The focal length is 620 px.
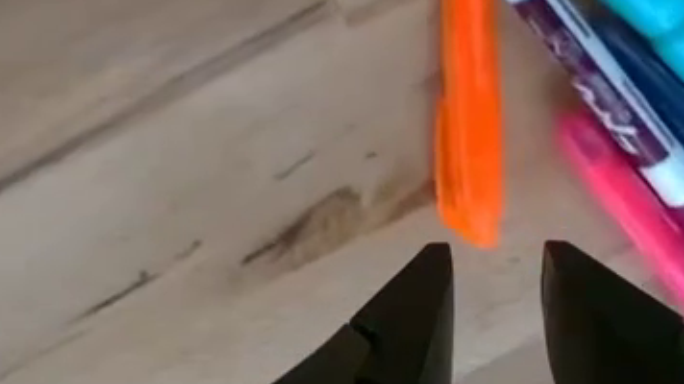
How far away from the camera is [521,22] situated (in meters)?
0.140

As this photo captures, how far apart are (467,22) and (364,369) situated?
0.091 m

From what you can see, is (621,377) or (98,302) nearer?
(621,377)

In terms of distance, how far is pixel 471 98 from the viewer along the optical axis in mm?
136

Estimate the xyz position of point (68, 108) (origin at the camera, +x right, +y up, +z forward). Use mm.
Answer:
(-58, 18, 145)

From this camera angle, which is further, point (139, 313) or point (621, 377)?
point (139, 313)

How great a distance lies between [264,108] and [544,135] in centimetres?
6.6

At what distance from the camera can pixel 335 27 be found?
14.1 centimetres

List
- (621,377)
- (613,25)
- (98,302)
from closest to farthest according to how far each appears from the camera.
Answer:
(621,377) → (613,25) → (98,302)

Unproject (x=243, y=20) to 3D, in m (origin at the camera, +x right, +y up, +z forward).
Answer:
(-0.021, 0.038, 0.140)

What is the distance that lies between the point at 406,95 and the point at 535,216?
4.4 centimetres

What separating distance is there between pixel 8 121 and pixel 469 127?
100mm

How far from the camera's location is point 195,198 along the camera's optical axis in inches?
5.87

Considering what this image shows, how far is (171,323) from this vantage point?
15.5cm

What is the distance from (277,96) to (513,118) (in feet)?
0.181

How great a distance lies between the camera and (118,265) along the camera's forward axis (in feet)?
0.500

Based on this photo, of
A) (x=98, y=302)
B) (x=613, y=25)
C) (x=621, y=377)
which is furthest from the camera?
(x=98, y=302)

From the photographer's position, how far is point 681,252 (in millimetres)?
140

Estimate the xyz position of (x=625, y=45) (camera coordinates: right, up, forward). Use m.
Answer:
(0.064, 0.033, 0.132)

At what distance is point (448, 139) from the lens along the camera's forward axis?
0.462 ft

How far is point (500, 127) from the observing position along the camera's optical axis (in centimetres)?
14.5

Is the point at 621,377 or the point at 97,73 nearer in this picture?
the point at 621,377

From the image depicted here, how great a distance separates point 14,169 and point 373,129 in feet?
0.257
